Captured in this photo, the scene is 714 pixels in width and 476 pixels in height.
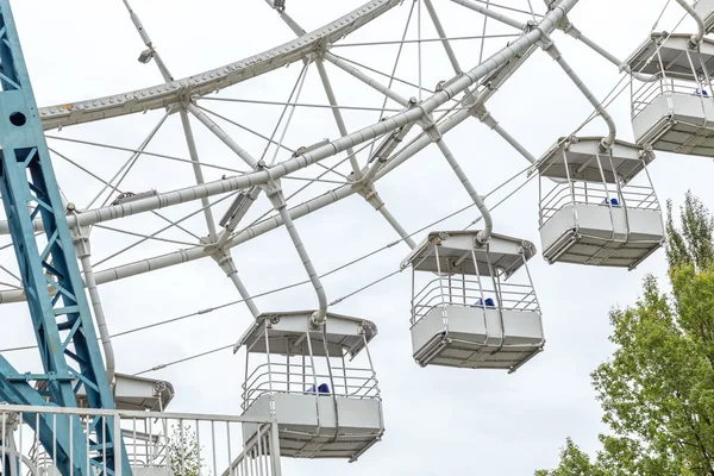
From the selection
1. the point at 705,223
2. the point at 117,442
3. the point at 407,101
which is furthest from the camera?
the point at 705,223

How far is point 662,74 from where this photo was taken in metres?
23.8

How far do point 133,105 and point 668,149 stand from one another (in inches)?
360

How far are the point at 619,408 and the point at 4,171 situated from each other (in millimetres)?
15002

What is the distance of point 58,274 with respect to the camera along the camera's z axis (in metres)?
13.0

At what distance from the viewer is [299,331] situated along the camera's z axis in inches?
859

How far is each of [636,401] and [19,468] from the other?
16514 millimetres

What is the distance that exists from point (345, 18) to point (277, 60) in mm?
1419

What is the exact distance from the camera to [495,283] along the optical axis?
23.1 metres

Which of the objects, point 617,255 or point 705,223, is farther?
point 705,223

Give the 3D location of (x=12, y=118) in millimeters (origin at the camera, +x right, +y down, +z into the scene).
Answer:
(-3318, -1152, 13109)

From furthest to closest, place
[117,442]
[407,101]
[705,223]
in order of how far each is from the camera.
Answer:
[705,223] → [407,101] → [117,442]

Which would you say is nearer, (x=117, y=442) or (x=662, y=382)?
(x=117, y=442)

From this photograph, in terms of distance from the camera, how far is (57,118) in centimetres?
2152

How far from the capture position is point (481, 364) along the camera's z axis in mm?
22281

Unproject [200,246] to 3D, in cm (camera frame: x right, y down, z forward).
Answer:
(-274, 16, 2384)

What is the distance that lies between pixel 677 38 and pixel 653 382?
20.6ft

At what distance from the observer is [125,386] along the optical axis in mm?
22625

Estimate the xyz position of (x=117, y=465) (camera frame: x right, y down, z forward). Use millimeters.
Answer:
(-1988, 1889, 11281)

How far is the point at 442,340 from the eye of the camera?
69.4 feet

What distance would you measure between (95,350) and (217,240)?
35.8 ft

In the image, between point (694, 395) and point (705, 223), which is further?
point (705, 223)

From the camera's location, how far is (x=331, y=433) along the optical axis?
20719mm
